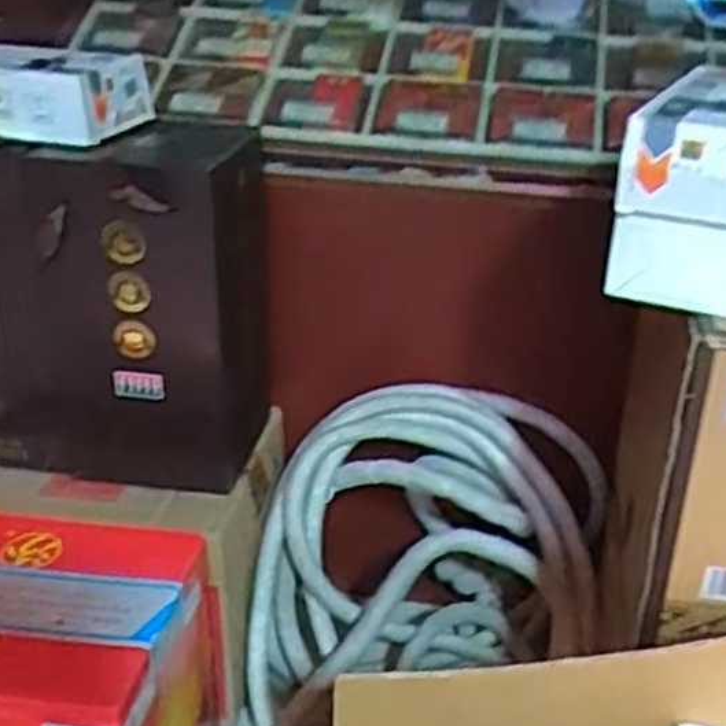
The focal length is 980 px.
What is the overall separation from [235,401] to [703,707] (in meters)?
0.579

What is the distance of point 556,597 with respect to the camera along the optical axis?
108.5 cm

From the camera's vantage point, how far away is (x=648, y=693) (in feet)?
2.216

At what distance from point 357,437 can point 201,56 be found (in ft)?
1.542

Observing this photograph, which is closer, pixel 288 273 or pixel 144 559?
pixel 144 559

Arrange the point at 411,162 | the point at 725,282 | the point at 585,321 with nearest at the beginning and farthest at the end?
the point at 725,282
the point at 411,162
the point at 585,321

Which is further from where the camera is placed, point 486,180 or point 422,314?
point 422,314

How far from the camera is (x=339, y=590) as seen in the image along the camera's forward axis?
3.714 feet

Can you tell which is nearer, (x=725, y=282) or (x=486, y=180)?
(x=725, y=282)

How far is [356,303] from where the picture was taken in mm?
1283

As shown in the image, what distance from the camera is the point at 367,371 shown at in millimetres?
1345

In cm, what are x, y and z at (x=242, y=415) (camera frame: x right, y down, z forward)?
(-13.3, 5.8, 109.1)

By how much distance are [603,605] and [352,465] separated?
0.314m

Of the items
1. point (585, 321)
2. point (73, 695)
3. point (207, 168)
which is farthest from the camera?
point (585, 321)

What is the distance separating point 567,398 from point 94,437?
588 mm

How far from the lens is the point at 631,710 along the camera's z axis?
0.683m

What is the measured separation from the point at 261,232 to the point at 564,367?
1.407ft

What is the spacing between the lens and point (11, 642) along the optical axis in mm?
854

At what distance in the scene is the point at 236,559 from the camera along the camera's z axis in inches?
42.29

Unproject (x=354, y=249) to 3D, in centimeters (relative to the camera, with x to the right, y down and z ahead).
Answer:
(-1.0, -13.8, 119.8)

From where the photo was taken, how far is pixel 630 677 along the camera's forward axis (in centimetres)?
66.2

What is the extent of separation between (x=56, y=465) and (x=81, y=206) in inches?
12.27

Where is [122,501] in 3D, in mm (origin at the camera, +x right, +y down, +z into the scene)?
(-258, 149, 1066)
